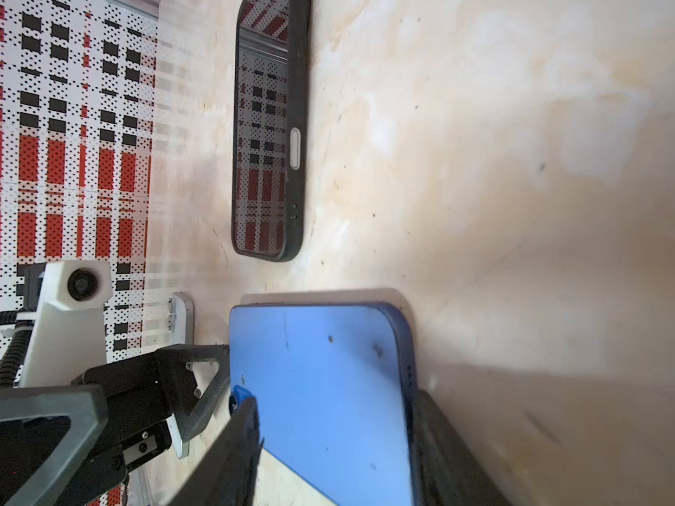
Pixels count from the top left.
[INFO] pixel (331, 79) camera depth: 14 cm
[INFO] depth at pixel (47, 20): 47 cm
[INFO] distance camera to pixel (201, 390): 26 cm
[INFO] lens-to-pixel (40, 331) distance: 19 cm
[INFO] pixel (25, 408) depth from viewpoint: 14 cm
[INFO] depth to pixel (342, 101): 13 cm
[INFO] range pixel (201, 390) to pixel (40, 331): 12 cm
